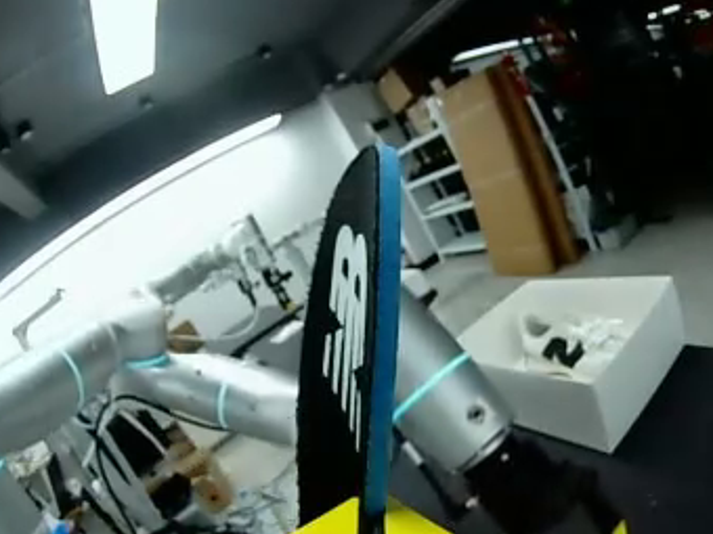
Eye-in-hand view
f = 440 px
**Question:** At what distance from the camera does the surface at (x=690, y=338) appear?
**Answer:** Maybe 1694 mm.

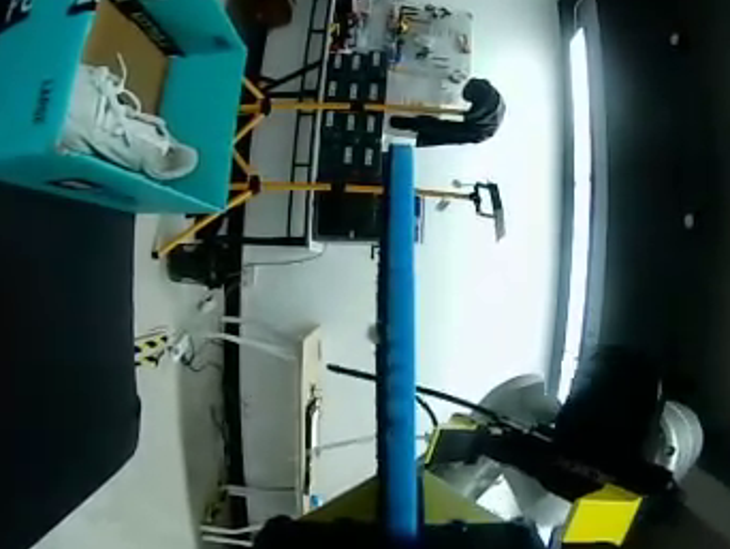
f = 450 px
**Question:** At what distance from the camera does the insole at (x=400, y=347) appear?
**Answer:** Maybe 95 mm.

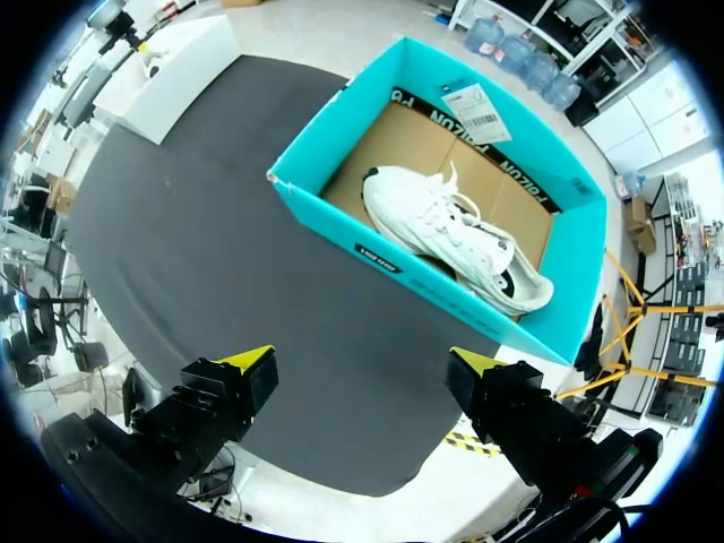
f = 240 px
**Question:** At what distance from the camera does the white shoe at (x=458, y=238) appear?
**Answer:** Maybe 246 mm.

